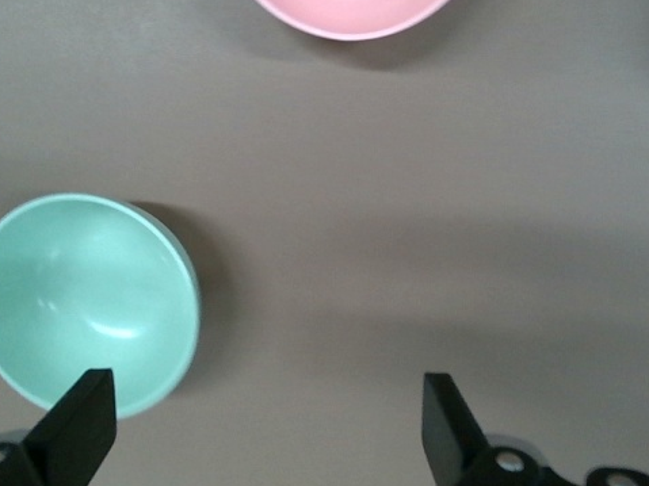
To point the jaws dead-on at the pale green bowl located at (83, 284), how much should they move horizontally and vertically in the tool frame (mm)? 137 mm to the left, 23 mm down
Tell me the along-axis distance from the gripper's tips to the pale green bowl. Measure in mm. 184 mm
